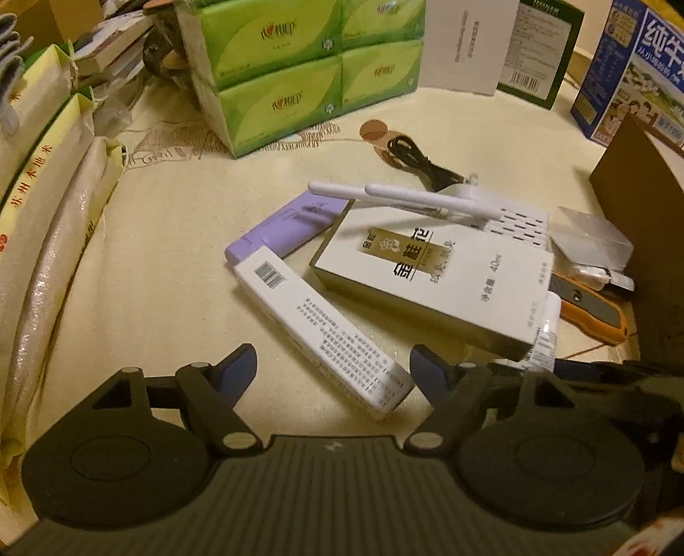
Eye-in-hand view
what depth is the tabletop at (x=171, y=257) at
Give it in mm. About 243 millimeters.
If I drew a straight line from the tabletop at (x=171, y=257) to the narrow white carton at (x=321, y=334), how long would it be? Give it in mm. About 154 millimeters.
Camera-to-narrow white carton at (x=321, y=334) range? Give it in mm. About 173 millimeters.
From the camera, how far is point (x=581, y=308)? Give it in mm. About 199 millimeters.
quick check: point (x=77, y=278) or point (x=263, y=471) closer to cam? Point (x=263, y=471).
